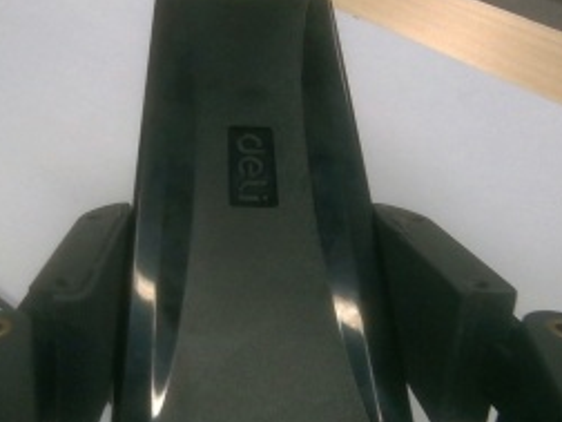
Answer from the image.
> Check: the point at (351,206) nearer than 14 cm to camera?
yes
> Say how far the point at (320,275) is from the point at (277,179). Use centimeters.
1.9 cm
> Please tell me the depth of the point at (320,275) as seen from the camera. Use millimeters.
84 mm
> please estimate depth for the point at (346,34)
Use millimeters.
288 mm
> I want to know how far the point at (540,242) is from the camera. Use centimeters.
22.9 cm
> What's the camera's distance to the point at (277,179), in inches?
3.5 in
